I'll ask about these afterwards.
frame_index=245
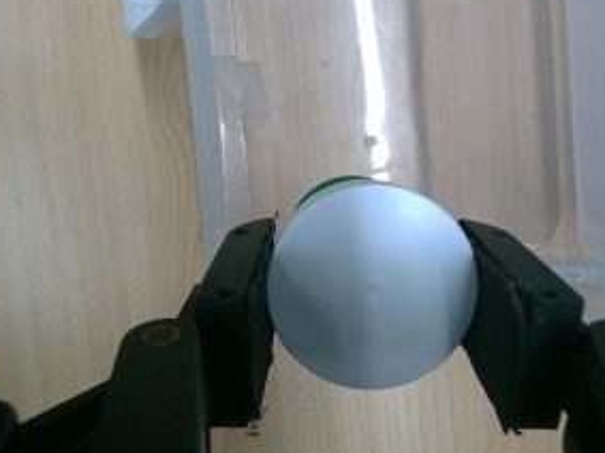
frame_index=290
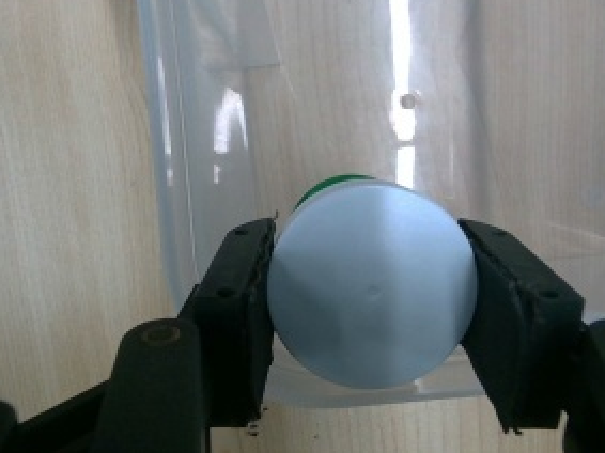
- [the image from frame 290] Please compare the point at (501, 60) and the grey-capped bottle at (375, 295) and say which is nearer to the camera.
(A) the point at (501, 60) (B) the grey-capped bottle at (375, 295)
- (B)
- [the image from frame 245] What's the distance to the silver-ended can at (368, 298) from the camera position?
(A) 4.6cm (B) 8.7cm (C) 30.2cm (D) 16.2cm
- (B)
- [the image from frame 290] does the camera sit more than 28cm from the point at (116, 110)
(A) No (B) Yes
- (A)
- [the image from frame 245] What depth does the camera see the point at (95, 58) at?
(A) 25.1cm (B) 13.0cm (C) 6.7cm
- (A)
